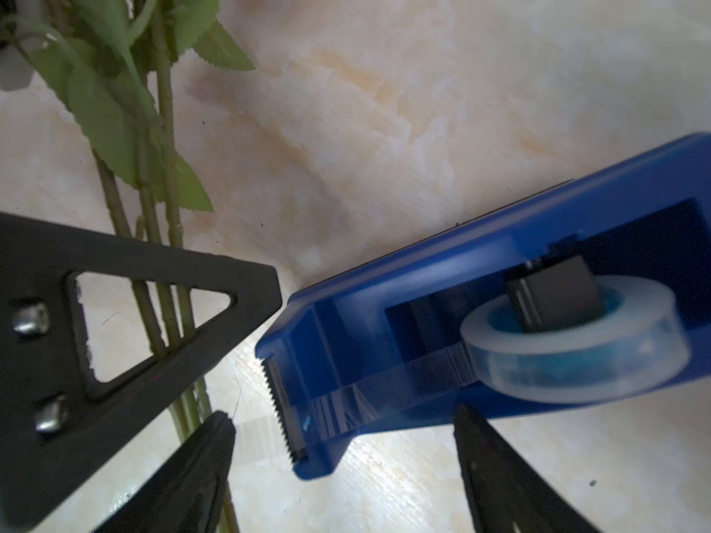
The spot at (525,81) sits 5.9 inches from the camera.
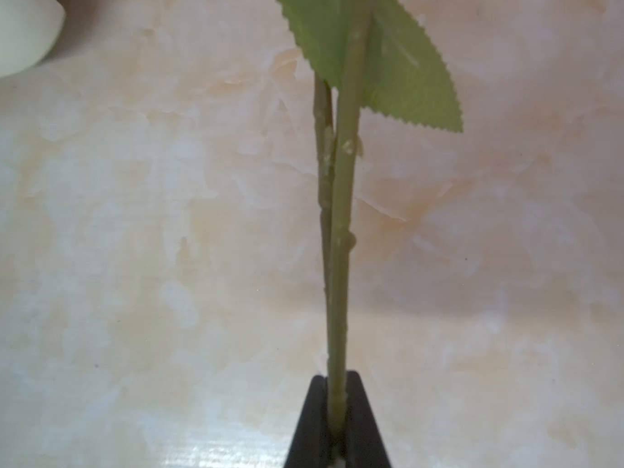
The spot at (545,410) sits 5.2 inches from the camera.
